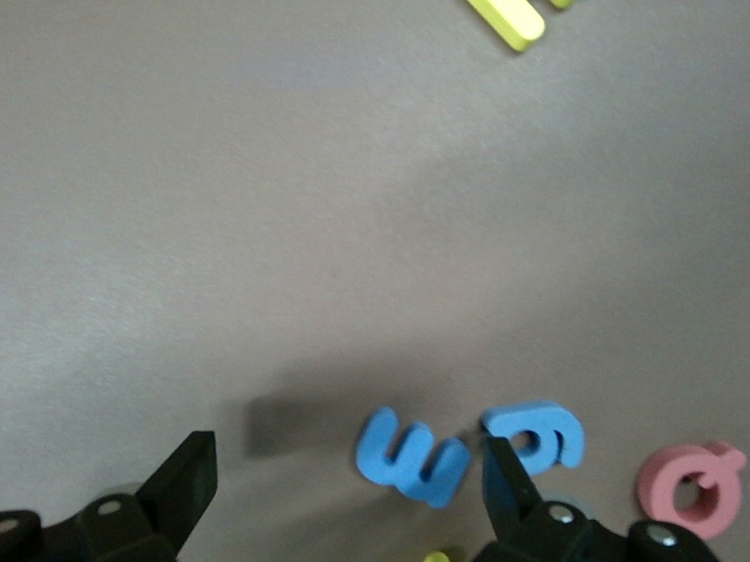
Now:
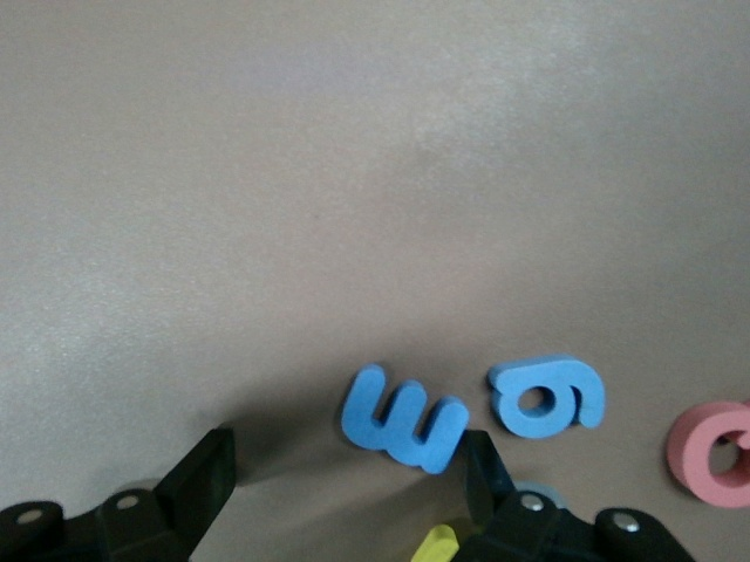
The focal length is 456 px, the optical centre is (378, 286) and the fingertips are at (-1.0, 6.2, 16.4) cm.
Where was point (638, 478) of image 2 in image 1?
[612, 513]
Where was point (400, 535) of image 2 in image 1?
out of view
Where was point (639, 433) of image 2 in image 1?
[613, 472]
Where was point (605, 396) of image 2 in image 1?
[584, 439]
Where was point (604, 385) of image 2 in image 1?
[583, 430]
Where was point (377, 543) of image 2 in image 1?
out of view
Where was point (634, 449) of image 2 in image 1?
[609, 486]
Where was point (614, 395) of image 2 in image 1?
[592, 438]
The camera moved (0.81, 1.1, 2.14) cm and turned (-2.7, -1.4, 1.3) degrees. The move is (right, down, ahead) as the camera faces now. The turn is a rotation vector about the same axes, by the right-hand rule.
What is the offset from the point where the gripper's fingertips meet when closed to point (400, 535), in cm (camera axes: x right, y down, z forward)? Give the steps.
Match in image 1: out of view, so can't triangulate
Estimated depth: about 14.9 cm
Right of the camera = (x - centre x) * depth / focal length = (400 - 378) * 14.9 / 456 = 0.7 cm
Down from the camera = (y - centre y) * depth / focal length = (535 - 286) * 14.9 / 456 = 8.1 cm
Offset = (right, down, depth) - fingertips = (0.7, 8.1, 14.9) - (-1.0, 6.2, 16.4) = (1.7, 1.9, -1.5) cm
Between the fingers? no
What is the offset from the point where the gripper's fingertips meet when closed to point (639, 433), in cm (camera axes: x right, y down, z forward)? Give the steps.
Match in image 1: (613, 472)
Lens distortion: small
Without the rotation = (613, 472) rotated by (2.7, 1.4, -1.3) degrees = (627, 444)
Disparity in x = 627 - 639 = -12 px
Pixels from centre = 627 - 378 = 249 px
Depth = (focal length * move right - pixels from centre * move ahead) / disparity = (456 * 0.81 - 249 * 2.14) / (-12) = (369.36 - 532.86) / (-12) = -163.5 / (-12) = 13.6 cm
Right of the camera = (x - centre x) * depth / focal length = (639 - 378) * 13.6 / 456 = 7.8 cm
Down from the camera = (y - centre y) * depth / focal length = (433 - 286) * 13.6 / 456 = 4.4 cm
Offset = (right, down, depth) - fingertips = (7.8, 4.4, 13.6) - (-1.0, 6.2, 16.4) = (8.8, -1.8, -2.8) cm
Between the fingers? no
